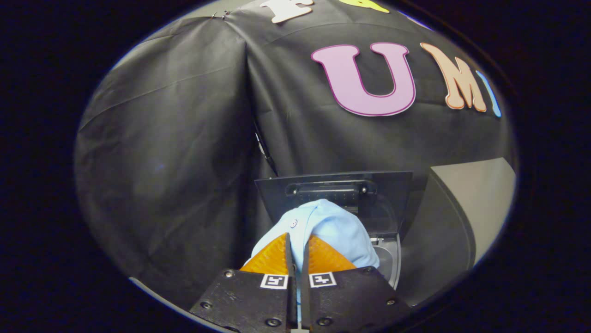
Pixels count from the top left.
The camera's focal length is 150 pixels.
* **pixel column 264, row 280 z-depth:** 56 mm
* **depth reading for pixel column 239, row 170:** 435 mm
* **pixel column 170, row 174 distance from lens:** 251 mm
